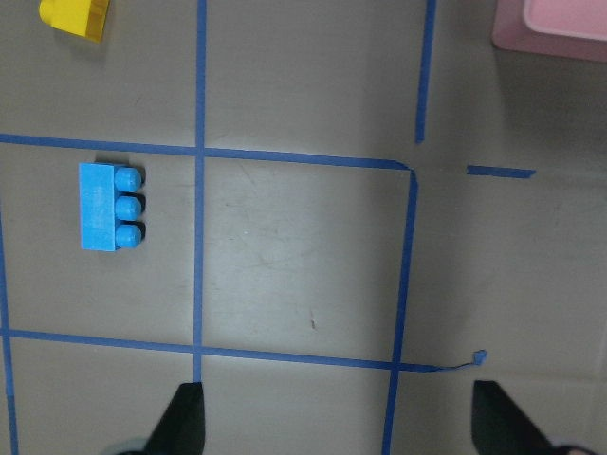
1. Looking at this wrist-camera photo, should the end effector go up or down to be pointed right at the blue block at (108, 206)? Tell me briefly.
Up, as the camera sees it.
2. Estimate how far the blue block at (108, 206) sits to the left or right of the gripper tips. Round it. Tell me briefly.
23 cm left or so.
